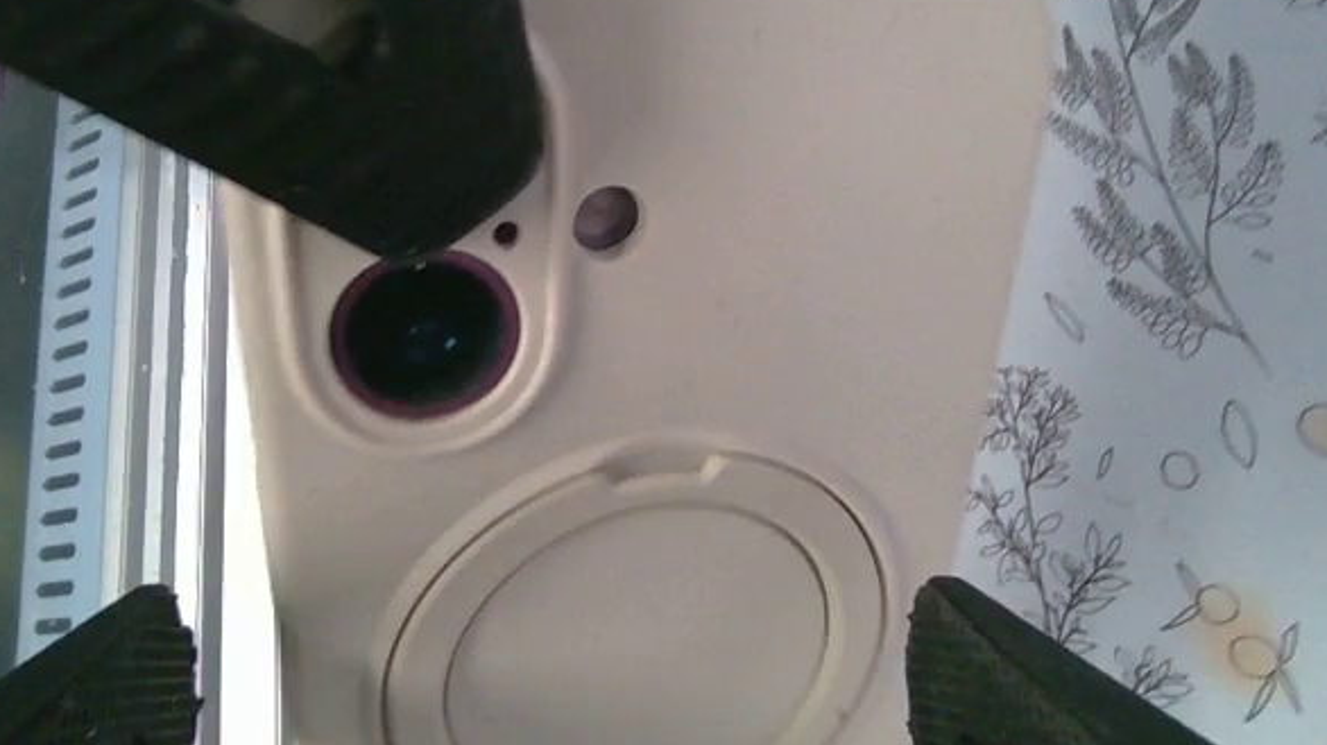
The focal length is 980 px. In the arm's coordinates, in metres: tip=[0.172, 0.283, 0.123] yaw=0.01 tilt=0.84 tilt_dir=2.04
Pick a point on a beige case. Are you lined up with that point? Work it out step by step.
Beige case: pixel (596, 569)
Going straight down, the gripper lands at: (558, 646)
Offset right in the image ≈ 0.005 m
Offset up in the image ≈ 0.007 m
Image right, in the arm's axes = (cos(yaw), sin(yaw)) = (cos(0.01), sin(0.01)) = (1.000, 0.010)
Image up, in the arm's axes = (-sin(yaw), cos(yaw)) = (-0.010, 1.000)
Move = offset right · image right + offset up · image up = 0.005 · (1.000, 0.010) + 0.007 · (-0.010, 1.000) = (0.005, 0.007) m
Goal = tip + move = (0.172, 0.283) + (0.005, 0.007) = (0.177, 0.290) m
Length of the move = √(0.005² + 0.007²) = 0.009 m
Lined up (within 0.02 m)? 0.009 < 0.02, so yes
